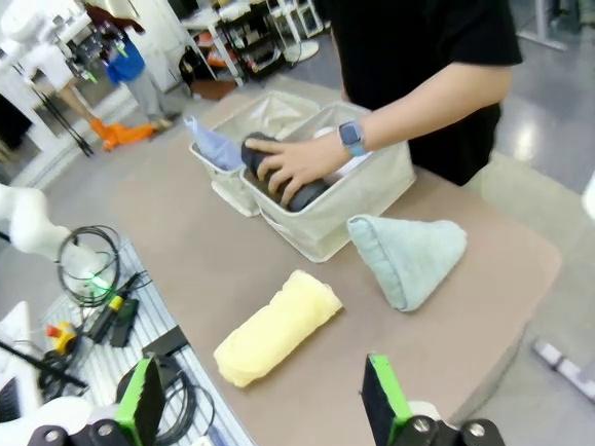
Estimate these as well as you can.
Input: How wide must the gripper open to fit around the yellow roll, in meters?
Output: 0.087 m
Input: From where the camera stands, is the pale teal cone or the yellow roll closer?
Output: the pale teal cone
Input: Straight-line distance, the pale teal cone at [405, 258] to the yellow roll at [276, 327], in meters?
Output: 0.225 m
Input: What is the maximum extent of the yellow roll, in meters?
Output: 0.223 m
